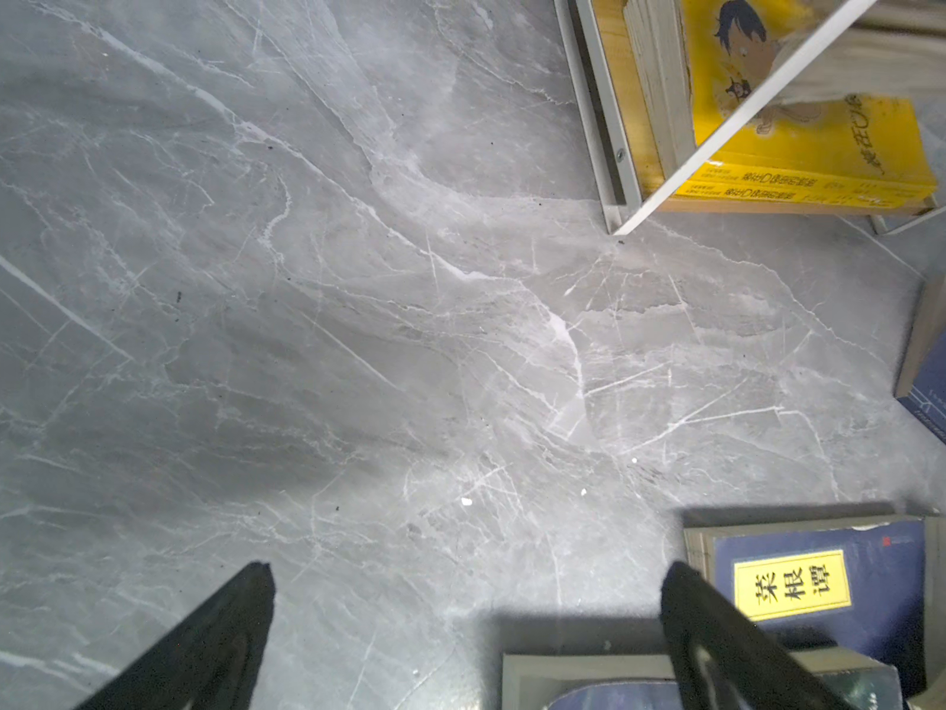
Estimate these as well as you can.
When listing objects in order starting from the image's left edge, does the yellow book near (x=837, y=151) come after or before the gripper?
Answer: after
If this image is rotated 90 degrees counterclockwise, would the yellow book near (x=837, y=151) end up below or above the gripper?
Answer: above
